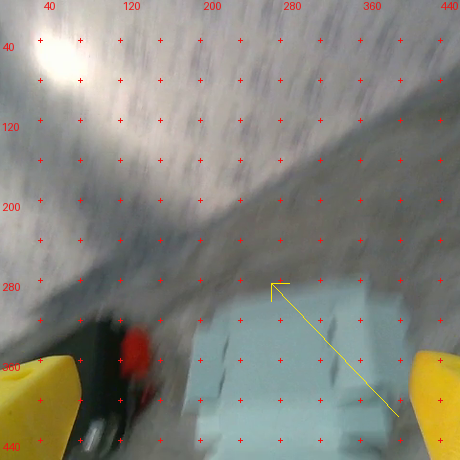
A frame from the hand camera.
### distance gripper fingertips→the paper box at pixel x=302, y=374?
36.5 centimetres

